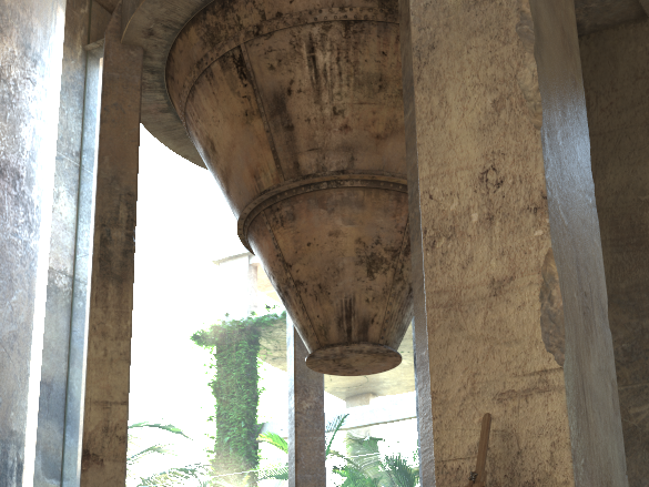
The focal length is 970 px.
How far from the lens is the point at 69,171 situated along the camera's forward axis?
1474 centimetres

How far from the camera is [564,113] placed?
5232 mm

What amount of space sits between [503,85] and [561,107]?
0.53m

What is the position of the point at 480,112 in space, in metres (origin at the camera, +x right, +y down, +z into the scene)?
(0.76, -0.63, 4.86)

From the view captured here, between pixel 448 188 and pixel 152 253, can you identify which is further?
pixel 152 253

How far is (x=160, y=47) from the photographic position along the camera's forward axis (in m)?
8.78

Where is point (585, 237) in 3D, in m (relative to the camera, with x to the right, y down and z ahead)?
(1.36, -0.03, 5.10)

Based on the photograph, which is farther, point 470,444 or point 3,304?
point 3,304

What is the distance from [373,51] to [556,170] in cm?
339

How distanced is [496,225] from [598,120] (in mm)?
4331

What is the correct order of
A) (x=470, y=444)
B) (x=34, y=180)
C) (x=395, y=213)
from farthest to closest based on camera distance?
(x=34, y=180) → (x=395, y=213) → (x=470, y=444)

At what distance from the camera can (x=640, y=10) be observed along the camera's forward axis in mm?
8606

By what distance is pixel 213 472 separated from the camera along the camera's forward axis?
43229 mm

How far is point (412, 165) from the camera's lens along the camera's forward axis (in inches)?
270

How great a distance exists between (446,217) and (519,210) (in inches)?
14.3

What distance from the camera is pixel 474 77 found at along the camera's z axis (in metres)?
4.95

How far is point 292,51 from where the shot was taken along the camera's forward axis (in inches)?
314

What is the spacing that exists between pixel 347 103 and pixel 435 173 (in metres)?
3.16

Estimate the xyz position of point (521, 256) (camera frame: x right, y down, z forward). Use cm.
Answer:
(90, 6, 446)

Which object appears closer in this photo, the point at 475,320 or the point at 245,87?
the point at 475,320

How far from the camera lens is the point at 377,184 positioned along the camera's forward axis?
7932mm

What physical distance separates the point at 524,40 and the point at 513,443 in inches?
78.6

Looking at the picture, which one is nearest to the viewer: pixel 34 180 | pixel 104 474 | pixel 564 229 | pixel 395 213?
pixel 564 229
